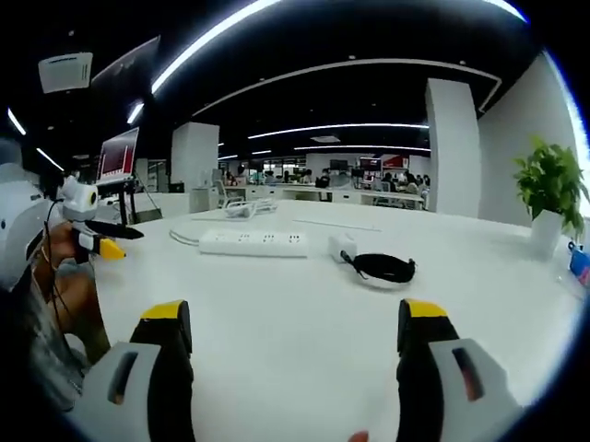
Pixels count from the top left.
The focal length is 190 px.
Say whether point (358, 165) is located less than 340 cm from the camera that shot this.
no
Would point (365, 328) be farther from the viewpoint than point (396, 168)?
no
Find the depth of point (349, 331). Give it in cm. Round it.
about 16 cm
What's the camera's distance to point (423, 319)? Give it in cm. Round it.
about 7 cm
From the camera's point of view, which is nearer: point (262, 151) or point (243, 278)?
point (243, 278)
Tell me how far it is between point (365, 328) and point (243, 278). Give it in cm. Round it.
about 17 cm
